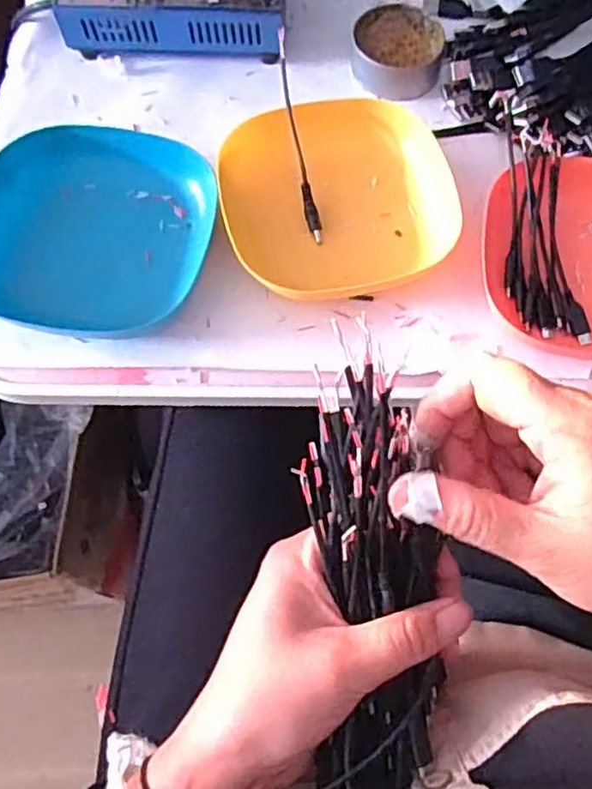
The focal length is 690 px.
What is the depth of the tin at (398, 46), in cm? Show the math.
Opposite edges: (398, 3), (398, 101)
Actual size ~ 6.9 cm
Size in pixels = 101 - 3 = 98 px
Depth = focal length * actual size / size in pixels = 690 * 6.9 / 98 = 48.6 cm
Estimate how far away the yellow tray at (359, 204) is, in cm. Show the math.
Opposite edges: (219, 201), (461, 201)
Actual size ~ 15.2 cm
Size in pixels = 461 - 219 = 242 px
Depth = focal length * actual size / size in pixels = 690 * 15.2 / 242 = 43.3 cm
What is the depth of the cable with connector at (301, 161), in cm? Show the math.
Opposite edges: (277, 35), (317, 243)
Actual size ~ 13.6 cm
Size in pixels = sqrt((317 - 277)**2 + (243 - 35)**2) = 212 px
Depth = focal length * actual size / size in pixels = 690 * 13.6 / 212 = 44.3 cm
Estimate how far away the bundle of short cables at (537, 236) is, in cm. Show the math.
Opposite edges: (508, 97), (549, 339)
Actual size ~ 15.3 cm
Size in pixels = sqrt((549 - 508)**2 + (339 - 97)**2) = 245 px
Depth = focal length * actual size / size in pixels = 690 * 15.3 / 245 = 43.1 cm
